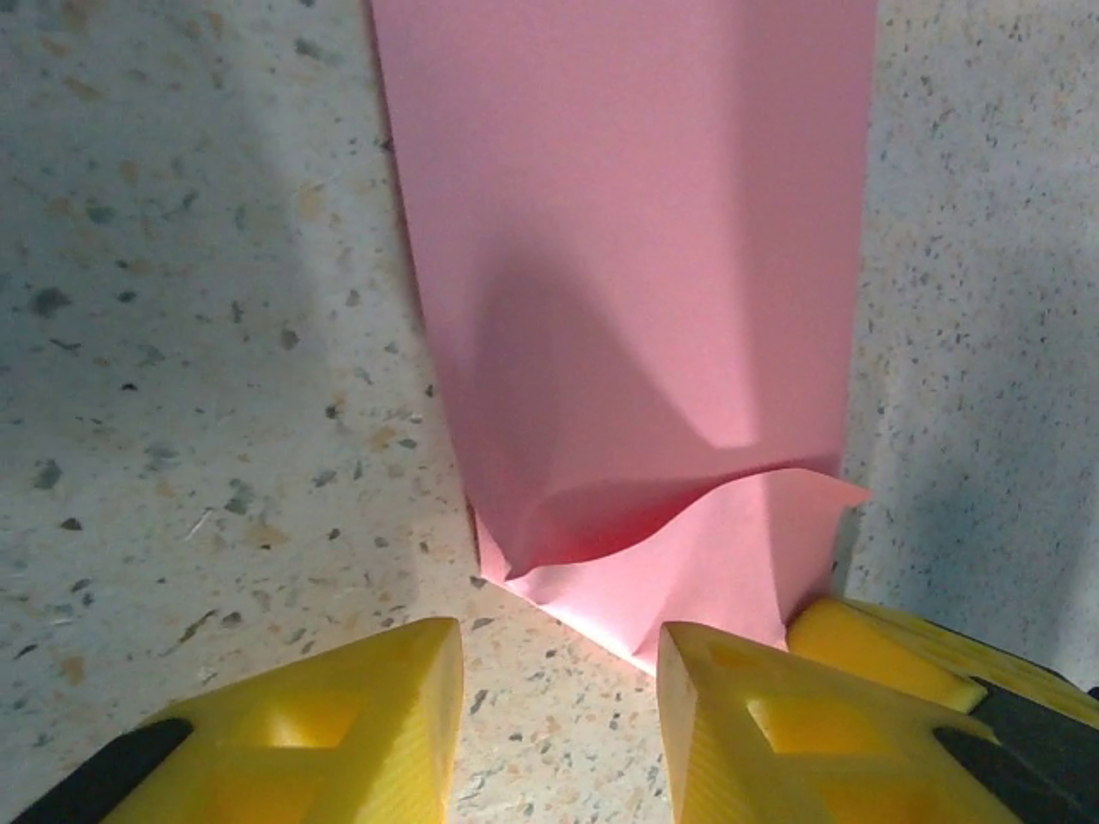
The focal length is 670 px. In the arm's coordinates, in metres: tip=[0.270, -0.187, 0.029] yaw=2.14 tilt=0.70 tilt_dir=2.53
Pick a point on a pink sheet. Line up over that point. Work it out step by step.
Pink sheet: at (631, 175)
Where the gripper would land: (485, 601)
Error right in the picture ≈ 0.029 m
Error up in the picture ≈ 0.067 m
Picture right, in the arm's axes = (cos(yaw), sin(yaw)) = (cos(2.14), sin(2.14)) = (-0.539, 0.842)
Picture up, in the arm's axes = (-sin(yaw), cos(yaw)) = (-0.842, -0.539)
Move = error right * picture right + error up * picture up = 0.029 * (-0.539, 0.842) + 0.067 * (-0.842, -0.539) = (-0.072, -0.012) m
Target = tip + move = (0.270, -0.187) + (-0.072, -0.012) = (0.198, -0.199) m
Length of the move = sqrt((-0.072)^2 + (-0.012)^2) = 0.073 m
Lined up before the move (within 0.02 m)? 0.073 >= 0.02, so no
